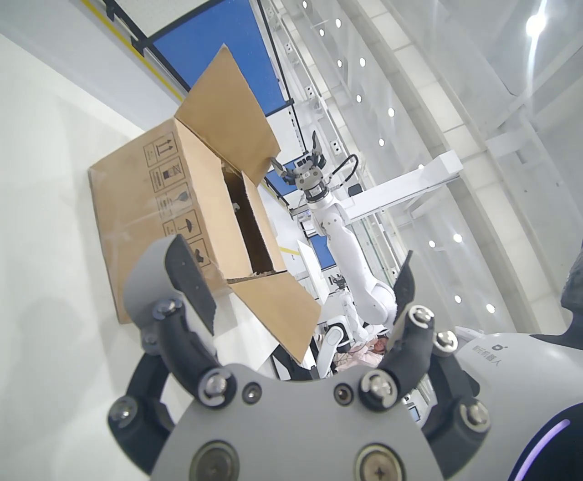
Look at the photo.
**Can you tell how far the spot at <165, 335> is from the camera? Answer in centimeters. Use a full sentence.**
The spot at <165, 335> is at a depth of 6.8 cm.

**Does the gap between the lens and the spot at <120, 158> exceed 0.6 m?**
nope

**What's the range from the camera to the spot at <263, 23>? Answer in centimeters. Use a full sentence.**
The spot at <263, 23> lies at roughly 189.1 cm from the camera.

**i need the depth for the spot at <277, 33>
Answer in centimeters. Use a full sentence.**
The camera is separated from the spot at <277, 33> by 581.8 cm.

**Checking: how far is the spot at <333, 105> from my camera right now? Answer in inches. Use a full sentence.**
The estimated depth of the spot at <333, 105> from the camera is 257.8 in.

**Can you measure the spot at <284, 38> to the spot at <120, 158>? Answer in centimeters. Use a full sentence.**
A straight line from the spot at <284, 38> to the spot at <120, 158> would be 782.7 cm long.

